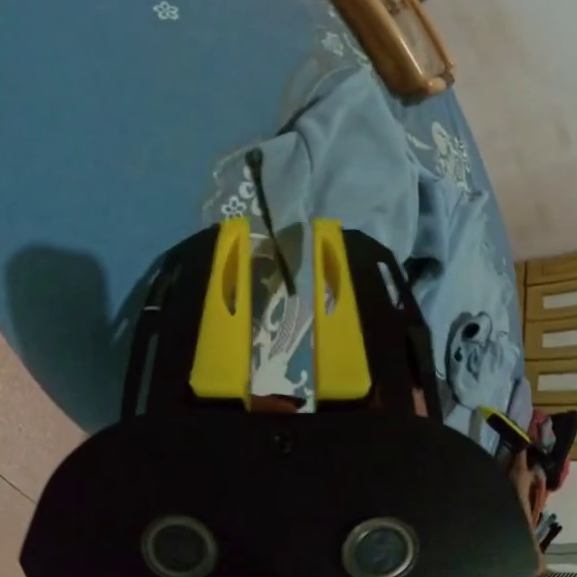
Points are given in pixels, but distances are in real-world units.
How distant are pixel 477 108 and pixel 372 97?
6.433ft

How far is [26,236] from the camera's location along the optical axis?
0.109 meters

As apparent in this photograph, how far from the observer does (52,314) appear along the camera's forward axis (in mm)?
120

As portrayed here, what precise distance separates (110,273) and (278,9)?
0.322 meters

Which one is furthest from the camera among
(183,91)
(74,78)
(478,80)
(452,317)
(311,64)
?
(478,80)

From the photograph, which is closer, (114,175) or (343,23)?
(114,175)

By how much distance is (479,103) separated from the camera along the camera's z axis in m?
1.351

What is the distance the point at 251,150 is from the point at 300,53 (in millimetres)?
153

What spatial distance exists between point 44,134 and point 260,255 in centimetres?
16.1

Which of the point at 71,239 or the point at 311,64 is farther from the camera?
the point at 311,64

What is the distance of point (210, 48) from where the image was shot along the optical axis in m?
0.168

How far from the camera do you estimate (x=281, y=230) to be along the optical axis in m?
0.191

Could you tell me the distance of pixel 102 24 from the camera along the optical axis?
11.4cm

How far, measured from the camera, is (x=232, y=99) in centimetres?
18.2

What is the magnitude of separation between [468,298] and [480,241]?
0.142m

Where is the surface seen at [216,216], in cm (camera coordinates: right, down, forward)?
(-4.8, -4.6, 17.6)

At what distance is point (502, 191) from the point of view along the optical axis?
5.655 feet

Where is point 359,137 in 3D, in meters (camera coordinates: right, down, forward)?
(0.063, -0.127, 0.213)

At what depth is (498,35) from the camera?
3.057ft

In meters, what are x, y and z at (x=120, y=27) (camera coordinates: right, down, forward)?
(-0.127, -0.186, 0.122)

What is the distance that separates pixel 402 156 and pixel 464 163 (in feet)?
1.176

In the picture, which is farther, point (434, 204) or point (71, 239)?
point (434, 204)

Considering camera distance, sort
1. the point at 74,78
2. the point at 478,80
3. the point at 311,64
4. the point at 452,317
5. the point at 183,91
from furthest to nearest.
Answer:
1. the point at 478,80
2. the point at 452,317
3. the point at 311,64
4. the point at 183,91
5. the point at 74,78
